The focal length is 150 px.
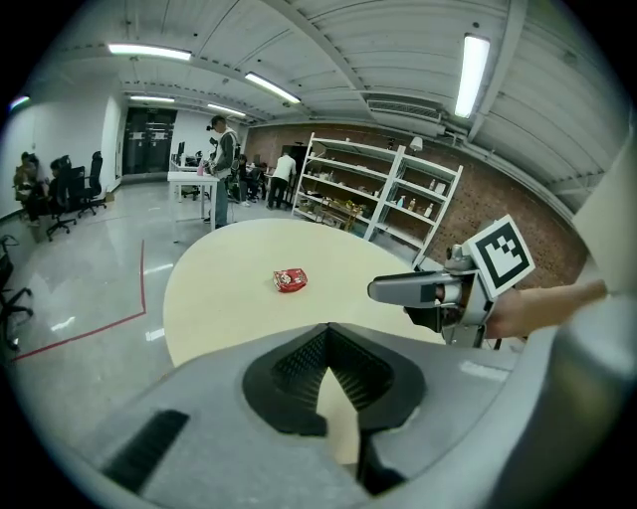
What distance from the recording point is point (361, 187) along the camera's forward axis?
2705 mm

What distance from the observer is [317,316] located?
1.069ft

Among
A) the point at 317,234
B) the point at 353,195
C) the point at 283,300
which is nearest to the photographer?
the point at 283,300

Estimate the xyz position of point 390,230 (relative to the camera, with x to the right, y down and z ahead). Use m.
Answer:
(1.167, -0.374, 2.460)

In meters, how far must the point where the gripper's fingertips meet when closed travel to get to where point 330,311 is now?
0.257

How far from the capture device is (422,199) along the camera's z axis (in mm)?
2464

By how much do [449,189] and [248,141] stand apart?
24.184ft

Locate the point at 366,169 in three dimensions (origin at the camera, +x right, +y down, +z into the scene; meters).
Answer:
(0.781, -1.480, 2.446)

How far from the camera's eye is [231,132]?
1435mm

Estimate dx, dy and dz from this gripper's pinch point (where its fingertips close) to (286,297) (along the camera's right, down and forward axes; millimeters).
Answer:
(-97, 58, 239)

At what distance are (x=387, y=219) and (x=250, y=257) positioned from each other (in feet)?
10.035

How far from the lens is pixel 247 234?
0.571 meters

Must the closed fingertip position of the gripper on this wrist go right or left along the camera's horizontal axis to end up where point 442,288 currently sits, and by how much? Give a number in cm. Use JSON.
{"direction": "right", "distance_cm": 11.9}

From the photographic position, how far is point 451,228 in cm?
230.6

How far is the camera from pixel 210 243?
1.443ft

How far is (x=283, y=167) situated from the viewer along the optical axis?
329.0 cm

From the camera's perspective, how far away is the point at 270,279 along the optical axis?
38.7 centimetres

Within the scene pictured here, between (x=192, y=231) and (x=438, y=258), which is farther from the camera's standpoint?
(x=438, y=258)

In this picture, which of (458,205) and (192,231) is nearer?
(192,231)

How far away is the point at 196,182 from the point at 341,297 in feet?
6.462

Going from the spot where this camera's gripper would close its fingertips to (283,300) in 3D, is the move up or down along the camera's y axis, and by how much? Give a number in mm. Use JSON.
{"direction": "down", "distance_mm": 63}

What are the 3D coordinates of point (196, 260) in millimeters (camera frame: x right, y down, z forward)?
(-355, 26, 349)

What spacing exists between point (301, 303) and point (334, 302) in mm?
91

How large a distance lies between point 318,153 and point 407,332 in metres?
4.278

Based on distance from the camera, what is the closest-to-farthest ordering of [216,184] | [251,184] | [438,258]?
[216,184] → [438,258] → [251,184]

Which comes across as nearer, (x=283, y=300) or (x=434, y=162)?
(x=283, y=300)

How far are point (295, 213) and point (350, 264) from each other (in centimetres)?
347.1
